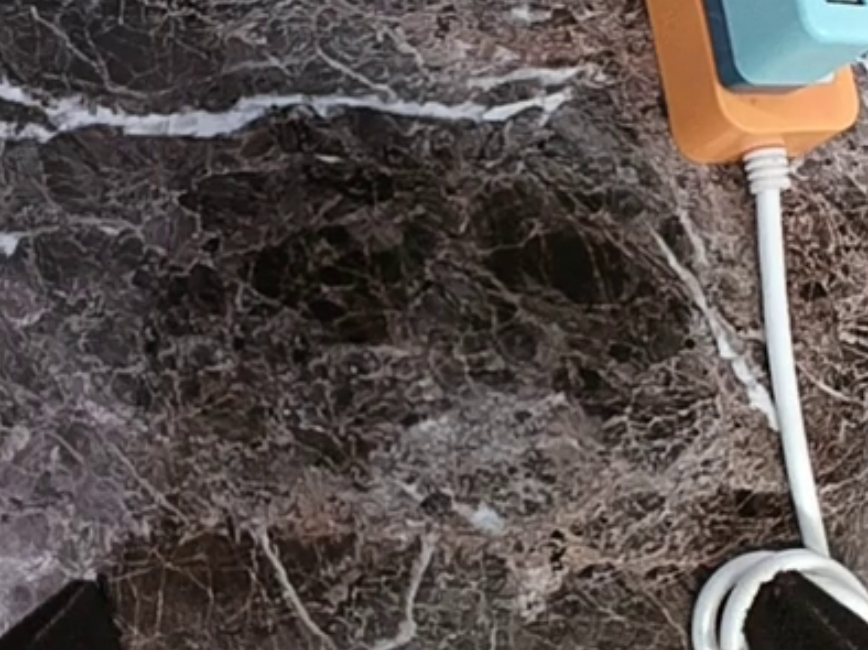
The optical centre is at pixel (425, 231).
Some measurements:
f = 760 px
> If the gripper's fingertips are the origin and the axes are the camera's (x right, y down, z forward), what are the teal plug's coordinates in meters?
[0.077, -0.104, 0.053]
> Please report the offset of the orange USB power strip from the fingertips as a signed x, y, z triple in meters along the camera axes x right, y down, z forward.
[0.076, -0.083, 0.099]
